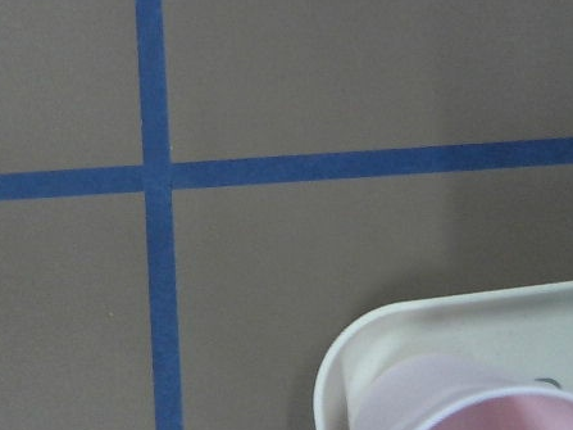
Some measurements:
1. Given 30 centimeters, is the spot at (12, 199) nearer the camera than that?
Yes
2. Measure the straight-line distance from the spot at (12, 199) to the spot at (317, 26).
13.0 centimeters
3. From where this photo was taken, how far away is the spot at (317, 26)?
22.0 centimeters
